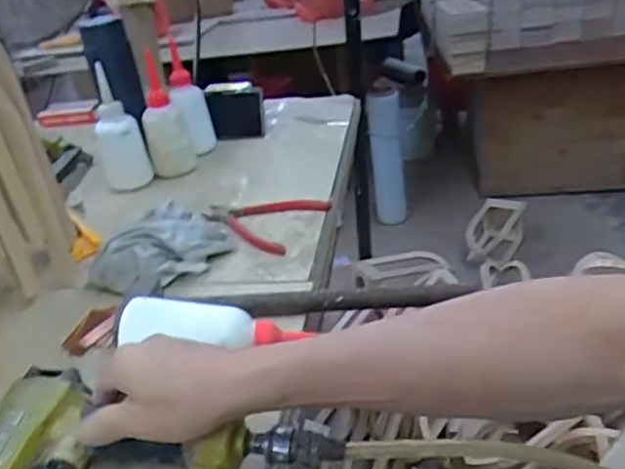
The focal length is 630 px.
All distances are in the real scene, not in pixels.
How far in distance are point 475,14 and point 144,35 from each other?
1.164 m

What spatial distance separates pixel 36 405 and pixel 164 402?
0.416ft

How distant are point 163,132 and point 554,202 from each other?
149.3cm

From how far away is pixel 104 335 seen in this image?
58.4 centimetres

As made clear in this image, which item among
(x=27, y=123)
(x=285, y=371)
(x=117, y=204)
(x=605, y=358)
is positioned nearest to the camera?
(x=605, y=358)

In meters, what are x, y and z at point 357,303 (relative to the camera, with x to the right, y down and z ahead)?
(0.040, 0.061, 0.553)

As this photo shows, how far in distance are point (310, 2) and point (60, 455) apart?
93.37 inches

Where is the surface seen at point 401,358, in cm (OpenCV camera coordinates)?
(4.8, 6.7, 34.0)

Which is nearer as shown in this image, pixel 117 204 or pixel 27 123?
pixel 27 123

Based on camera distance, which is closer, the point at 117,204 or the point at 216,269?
the point at 216,269

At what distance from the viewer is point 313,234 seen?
0.692m

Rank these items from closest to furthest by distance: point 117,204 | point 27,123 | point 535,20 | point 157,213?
1. point 27,123
2. point 157,213
3. point 117,204
4. point 535,20

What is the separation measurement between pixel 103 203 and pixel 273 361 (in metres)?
0.587

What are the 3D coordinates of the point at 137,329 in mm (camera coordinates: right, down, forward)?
(-136, 74, 487)

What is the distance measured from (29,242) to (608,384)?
0.531m

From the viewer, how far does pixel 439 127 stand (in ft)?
8.833

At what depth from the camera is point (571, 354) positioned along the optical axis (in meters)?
0.309

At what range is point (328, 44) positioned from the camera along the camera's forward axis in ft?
5.509

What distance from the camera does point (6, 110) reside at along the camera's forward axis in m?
0.572

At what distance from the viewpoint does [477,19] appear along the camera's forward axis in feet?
6.528

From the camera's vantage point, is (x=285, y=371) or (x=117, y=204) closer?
(x=285, y=371)

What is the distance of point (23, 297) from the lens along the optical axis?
65.8 centimetres

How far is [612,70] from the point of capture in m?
1.894
